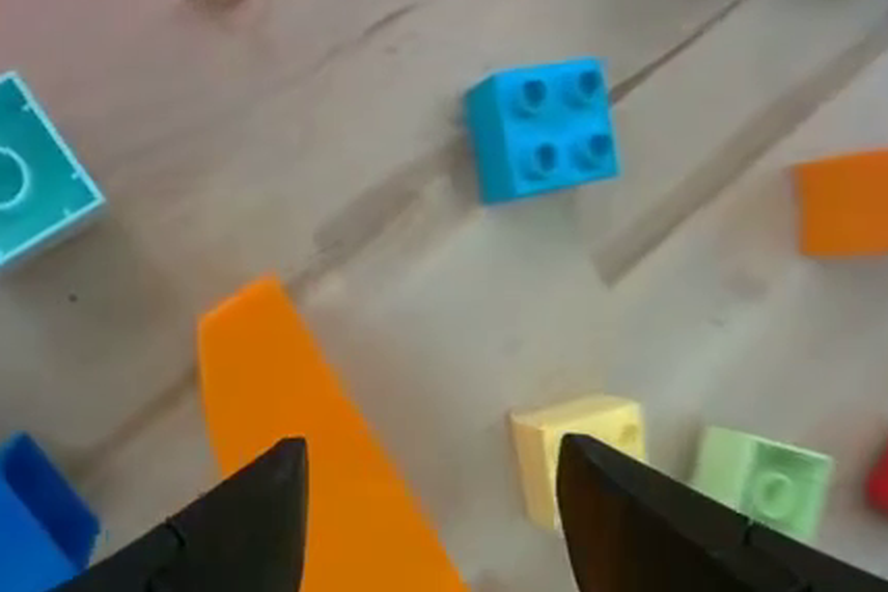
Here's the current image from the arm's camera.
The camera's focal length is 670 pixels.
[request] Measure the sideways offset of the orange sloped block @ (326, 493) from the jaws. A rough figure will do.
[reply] 22 mm left
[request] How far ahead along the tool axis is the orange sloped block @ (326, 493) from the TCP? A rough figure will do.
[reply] around 36 mm
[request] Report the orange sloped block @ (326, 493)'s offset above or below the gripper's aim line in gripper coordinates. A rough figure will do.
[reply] 29 mm down
